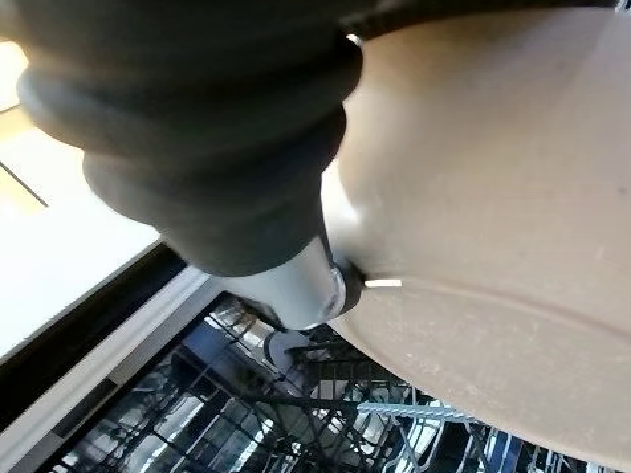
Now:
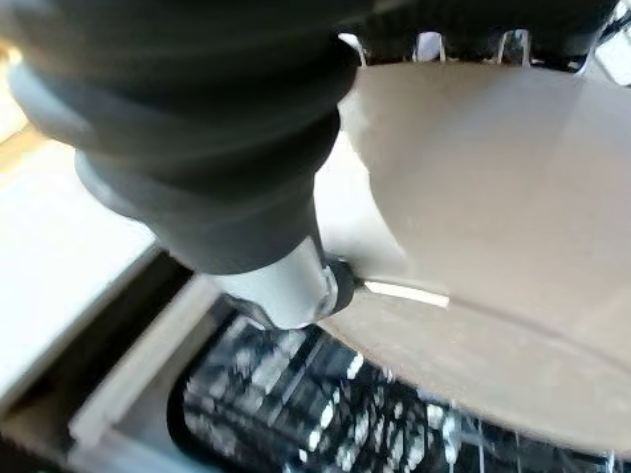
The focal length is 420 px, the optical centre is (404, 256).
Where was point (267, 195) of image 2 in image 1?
on the gripper
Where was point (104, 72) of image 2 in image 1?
on the gripper
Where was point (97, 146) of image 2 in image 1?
on the gripper
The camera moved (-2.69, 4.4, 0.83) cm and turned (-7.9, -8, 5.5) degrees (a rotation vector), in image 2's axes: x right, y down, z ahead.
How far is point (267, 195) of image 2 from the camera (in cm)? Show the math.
Match in image 1: it moves with the camera, so can't triangulate
Depth by eye ≈ 6.1 cm
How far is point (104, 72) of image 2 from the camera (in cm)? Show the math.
Match in image 1: it moves with the camera, so can't triangulate
Depth by eye ≈ 4.2 cm
